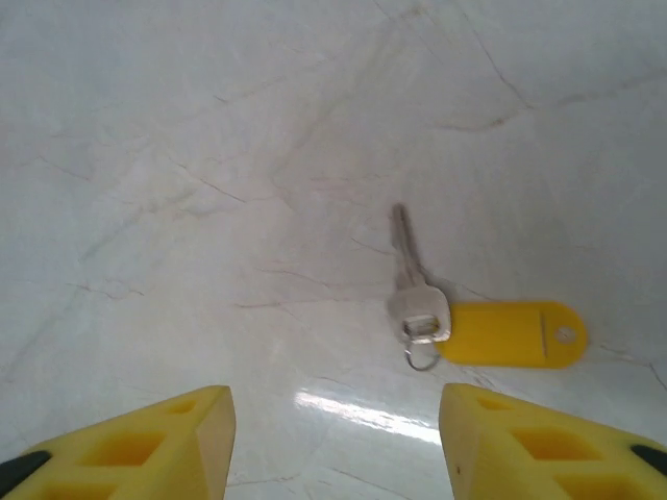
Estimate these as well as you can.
Operator: from the fingertips, is the yellow tag at [511, 333] under 6.3 inches away
Robot: Yep
